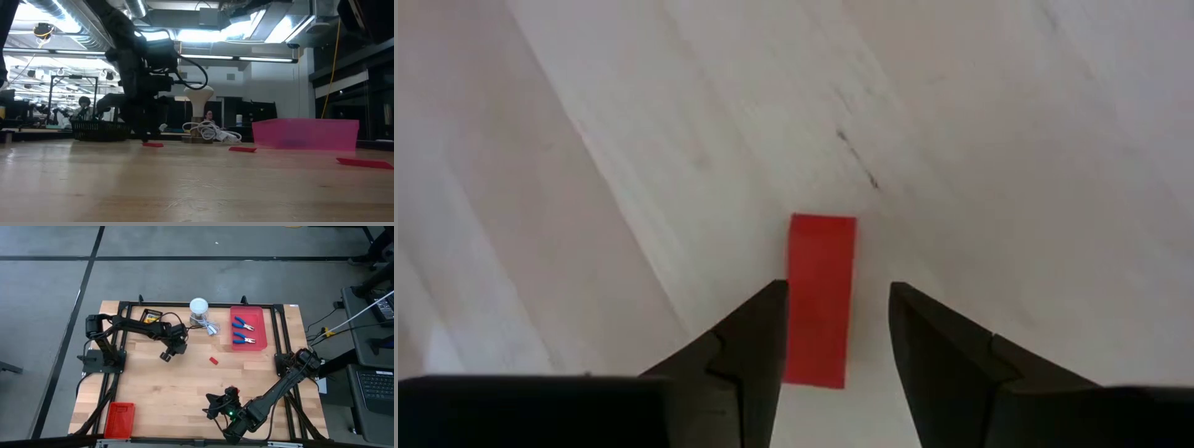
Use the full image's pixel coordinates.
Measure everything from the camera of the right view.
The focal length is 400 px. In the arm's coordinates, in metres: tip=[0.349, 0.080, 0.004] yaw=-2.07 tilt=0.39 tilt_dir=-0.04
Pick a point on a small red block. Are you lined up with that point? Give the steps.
Small red block: at (820, 296)
Going straight down, the gripper lands at: (838, 294)
Gap right in the image: about -0.005 m
Gap up in the image: about -0.001 m
Image right, in the arm's axes = (cos(yaw), sin(yaw)) = (cos(-2.07), sin(-2.07)) = (-0.479, -0.878)
Image up, in the arm's axes = (-sin(yaw), cos(yaw)) = (0.878, -0.479)
Move = gap right * image right + gap up * image up = -0.005 * (-0.479, -0.878) + (-0.001) * (0.878, -0.479) = (0.002, 0.005) m
New position = tip + move = (0.349, 0.080) + (0.002, 0.005) = (0.351, 0.085) m
Length of the move = sqrt(0.002^2 + 0.005^2) = 0.005 m
Lined up (within 0.02 m)? 0.005 < 0.02, so yes
